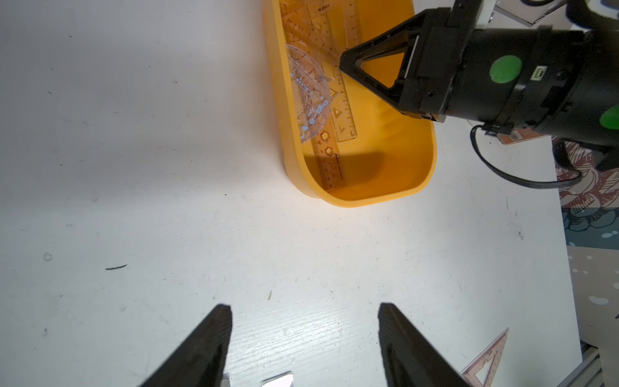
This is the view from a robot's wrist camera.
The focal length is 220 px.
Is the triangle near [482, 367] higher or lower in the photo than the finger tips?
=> lower
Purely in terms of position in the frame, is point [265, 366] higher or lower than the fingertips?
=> lower
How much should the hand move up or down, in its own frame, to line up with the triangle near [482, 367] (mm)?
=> down by 289
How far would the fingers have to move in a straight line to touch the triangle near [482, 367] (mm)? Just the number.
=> 413
